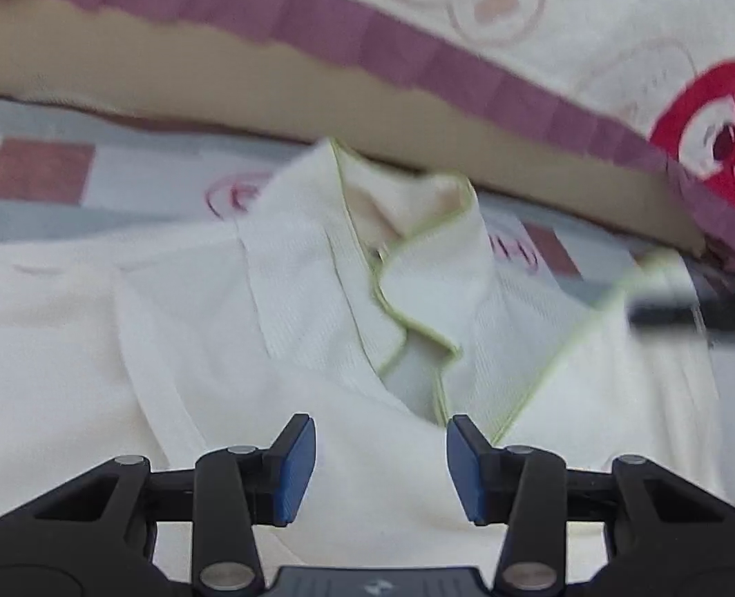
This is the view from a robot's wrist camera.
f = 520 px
Question: The white shirt at (x=24, y=364) or the quilt at (x=577, y=19), farther from camera? Answer in JSON.
Answer: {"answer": "quilt"}

Question: What's the straight distance from the checked sheet at (x=38, y=171) over to the purple frill at (x=369, y=33), in m? Answer in JSON.
Answer: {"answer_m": 0.240}

Question: does the camera sit more than 0.25 meters from the green-trimmed collar at (x=404, y=226)
Answer in JSON.
Answer: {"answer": true}

Question: In this image, which is closer: the point at (x=325, y=32) or the checked sheet at (x=38, y=171)? Answer in JSON.
Answer: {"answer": "checked sheet at (x=38, y=171)"}

Question: Tell me which of the purple frill at (x=369, y=33) and the point at (x=10, y=593) is more distant from the lens. Answer in JSON.
Answer: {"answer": "purple frill at (x=369, y=33)"}

